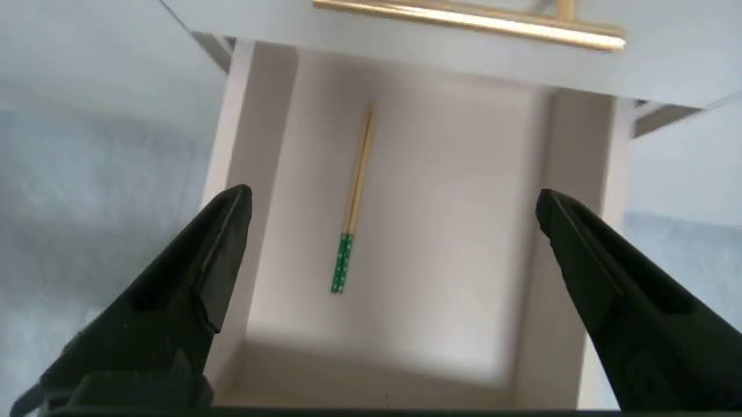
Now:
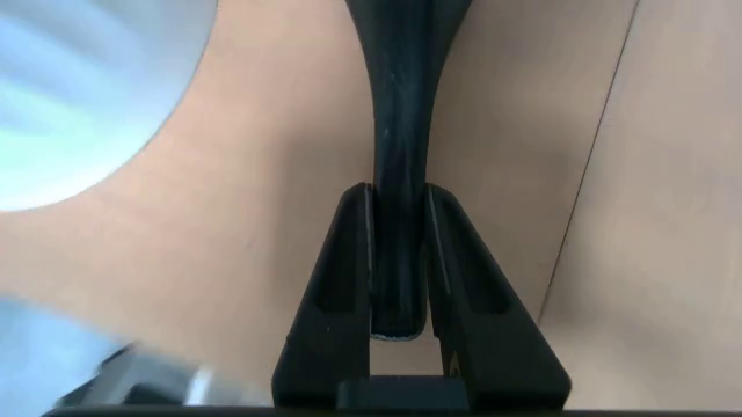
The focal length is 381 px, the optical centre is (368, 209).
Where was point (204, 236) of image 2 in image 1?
out of view
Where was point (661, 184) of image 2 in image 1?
out of view
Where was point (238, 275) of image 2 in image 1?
out of view
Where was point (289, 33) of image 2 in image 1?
out of view
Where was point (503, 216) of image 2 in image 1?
out of view
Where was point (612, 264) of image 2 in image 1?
out of view
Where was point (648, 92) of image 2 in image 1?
out of view
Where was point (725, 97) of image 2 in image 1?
out of view
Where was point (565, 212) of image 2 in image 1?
out of view
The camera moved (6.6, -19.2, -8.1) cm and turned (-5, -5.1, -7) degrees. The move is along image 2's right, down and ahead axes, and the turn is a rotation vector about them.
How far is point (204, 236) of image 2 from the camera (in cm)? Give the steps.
Match in image 1: out of view, so can't triangulate
Depth by eye ≈ 14.1 cm
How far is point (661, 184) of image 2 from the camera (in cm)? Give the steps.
Match in image 1: out of view, so can't triangulate
Depth by eye ≈ 13.0 cm
